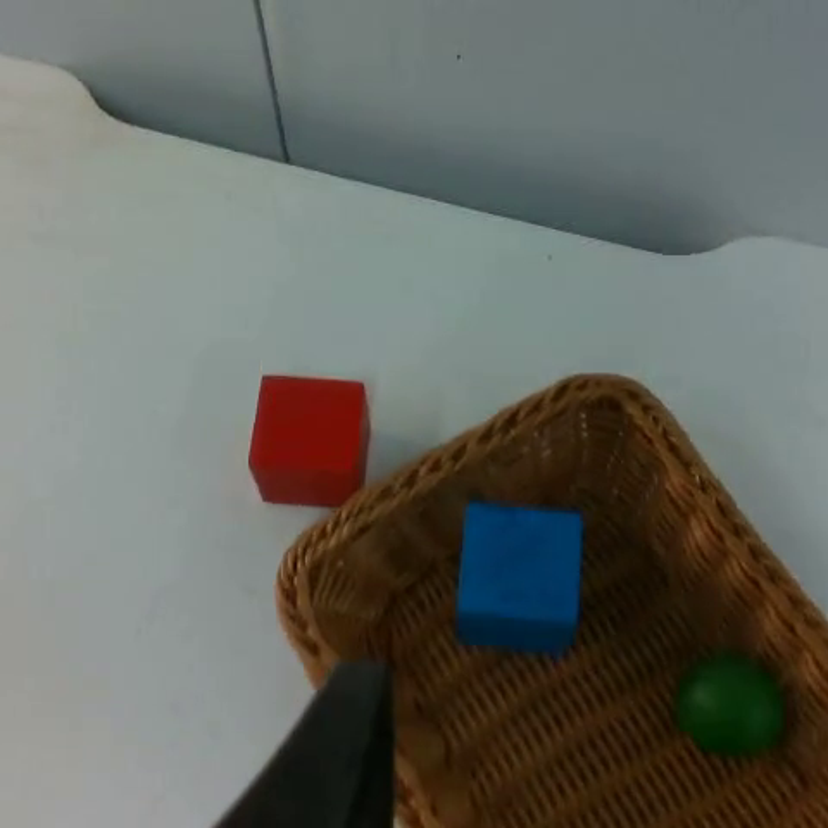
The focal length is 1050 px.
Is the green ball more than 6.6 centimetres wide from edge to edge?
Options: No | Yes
No
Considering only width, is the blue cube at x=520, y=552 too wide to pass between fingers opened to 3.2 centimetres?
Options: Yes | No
Yes
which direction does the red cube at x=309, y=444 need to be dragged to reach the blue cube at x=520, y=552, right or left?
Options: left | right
right
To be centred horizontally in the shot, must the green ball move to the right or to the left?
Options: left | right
left
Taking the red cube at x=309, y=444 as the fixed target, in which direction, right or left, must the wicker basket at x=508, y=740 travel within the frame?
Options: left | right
left
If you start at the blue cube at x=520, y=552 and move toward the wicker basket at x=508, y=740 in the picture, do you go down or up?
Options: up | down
down
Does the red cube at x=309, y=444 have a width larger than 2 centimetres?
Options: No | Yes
Yes
